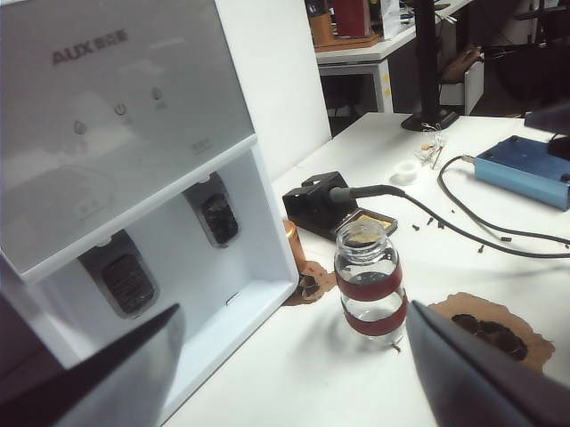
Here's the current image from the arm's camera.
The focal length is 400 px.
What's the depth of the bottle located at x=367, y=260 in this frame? ~14.2 in
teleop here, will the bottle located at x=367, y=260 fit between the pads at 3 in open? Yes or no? yes
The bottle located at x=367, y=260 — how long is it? ~5.3 in
